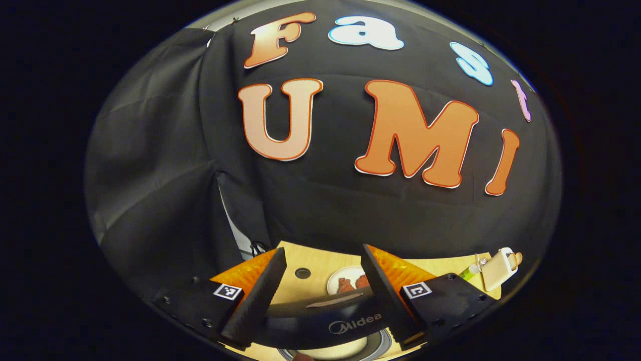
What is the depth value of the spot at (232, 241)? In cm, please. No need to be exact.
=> about 82 cm
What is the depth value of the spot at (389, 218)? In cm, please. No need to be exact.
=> about 50 cm
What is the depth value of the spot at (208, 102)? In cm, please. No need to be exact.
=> about 47 cm
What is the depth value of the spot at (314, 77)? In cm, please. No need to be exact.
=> about 35 cm
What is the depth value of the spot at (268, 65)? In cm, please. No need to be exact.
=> about 36 cm
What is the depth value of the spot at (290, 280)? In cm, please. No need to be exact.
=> about 46 cm
